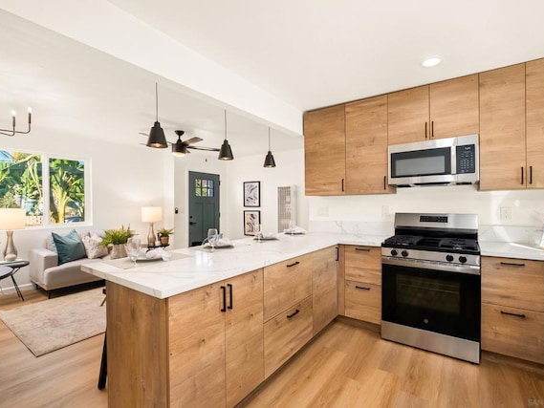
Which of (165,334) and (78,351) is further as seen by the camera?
(78,351)

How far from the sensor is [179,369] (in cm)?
126

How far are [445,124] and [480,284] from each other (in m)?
1.40

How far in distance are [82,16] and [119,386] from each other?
1.97 meters

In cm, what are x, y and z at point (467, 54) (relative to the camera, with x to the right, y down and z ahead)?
(148, -113, 197)

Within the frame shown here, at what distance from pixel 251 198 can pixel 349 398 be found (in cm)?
513

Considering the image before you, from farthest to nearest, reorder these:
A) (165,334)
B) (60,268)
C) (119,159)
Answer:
(119,159) > (60,268) > (165,334)

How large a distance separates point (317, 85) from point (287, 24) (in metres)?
0.92

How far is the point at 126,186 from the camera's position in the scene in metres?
5.21

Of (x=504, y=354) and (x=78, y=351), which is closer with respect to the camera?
(x=504, y=354)

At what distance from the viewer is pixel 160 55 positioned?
176 centimetres

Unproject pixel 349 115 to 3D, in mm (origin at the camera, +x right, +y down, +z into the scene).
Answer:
(856, -977, 2899)

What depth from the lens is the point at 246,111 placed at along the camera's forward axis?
245cm

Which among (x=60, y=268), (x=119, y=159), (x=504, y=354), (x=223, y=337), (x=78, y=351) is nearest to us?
(x=223, y=337)

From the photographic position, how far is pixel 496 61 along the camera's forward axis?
2055mm

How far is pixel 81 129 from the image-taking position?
428 cm

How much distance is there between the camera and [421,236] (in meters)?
2.57

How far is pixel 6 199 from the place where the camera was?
408 cm

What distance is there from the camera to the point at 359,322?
105 inches

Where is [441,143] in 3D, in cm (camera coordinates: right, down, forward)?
(155, -55, 238)

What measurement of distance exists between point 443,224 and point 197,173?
5273 millimetres

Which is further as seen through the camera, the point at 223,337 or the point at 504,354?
the point at 504,354

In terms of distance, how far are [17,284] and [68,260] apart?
0.82m
